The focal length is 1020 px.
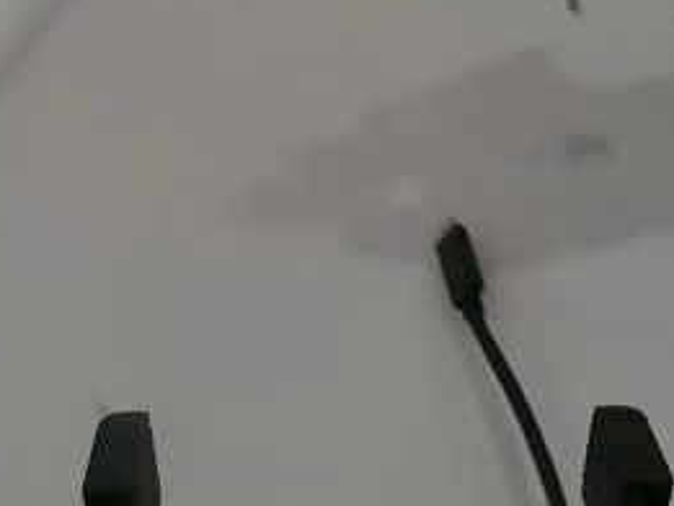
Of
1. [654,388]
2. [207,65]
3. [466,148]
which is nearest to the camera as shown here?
[654,388]

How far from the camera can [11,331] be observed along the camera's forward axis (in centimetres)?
39.7

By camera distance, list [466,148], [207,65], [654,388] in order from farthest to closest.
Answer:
[207,65] → [466,148] → [654,388]

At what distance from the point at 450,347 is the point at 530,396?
33 mm

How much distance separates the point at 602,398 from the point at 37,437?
198mm

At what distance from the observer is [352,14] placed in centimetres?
44.2

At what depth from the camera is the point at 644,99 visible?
0.35m

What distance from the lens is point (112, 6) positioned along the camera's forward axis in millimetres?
524

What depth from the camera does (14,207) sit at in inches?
17.60

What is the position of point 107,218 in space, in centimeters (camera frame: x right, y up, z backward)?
(-9.4, 1.4, -41.8)

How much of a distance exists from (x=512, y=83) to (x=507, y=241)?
0.07 m

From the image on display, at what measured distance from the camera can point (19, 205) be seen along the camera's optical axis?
1.464 ft

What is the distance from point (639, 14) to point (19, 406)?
0.884ft

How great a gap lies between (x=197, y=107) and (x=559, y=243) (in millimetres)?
185

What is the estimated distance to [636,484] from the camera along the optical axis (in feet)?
0.51

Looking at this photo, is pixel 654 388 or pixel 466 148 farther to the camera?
pixel 466 148

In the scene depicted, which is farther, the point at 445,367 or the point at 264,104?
the point at 264,104

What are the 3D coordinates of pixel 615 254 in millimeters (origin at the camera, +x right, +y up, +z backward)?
(86, -1, -315)

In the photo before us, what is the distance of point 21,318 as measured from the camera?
0.40 metres

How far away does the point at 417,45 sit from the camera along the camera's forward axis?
1.353ft

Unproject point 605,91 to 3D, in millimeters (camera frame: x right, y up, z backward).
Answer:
(94, 56, -359)

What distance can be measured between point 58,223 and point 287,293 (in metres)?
0.12
